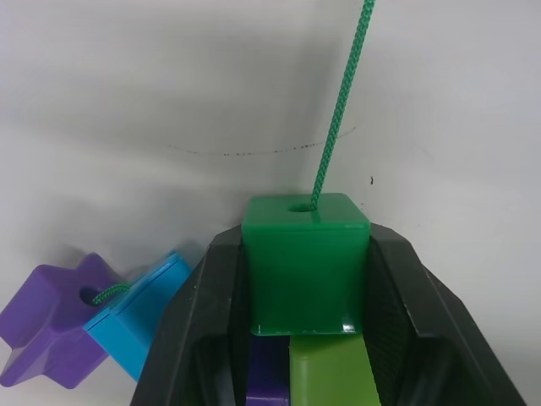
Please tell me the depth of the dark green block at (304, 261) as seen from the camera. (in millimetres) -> 76 mm
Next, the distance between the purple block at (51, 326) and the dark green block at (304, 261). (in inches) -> 2.7 in
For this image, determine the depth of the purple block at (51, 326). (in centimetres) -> 8.7 cm
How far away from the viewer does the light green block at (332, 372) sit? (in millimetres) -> 84 mm
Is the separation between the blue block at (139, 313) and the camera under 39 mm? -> no
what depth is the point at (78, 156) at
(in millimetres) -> 100 mm
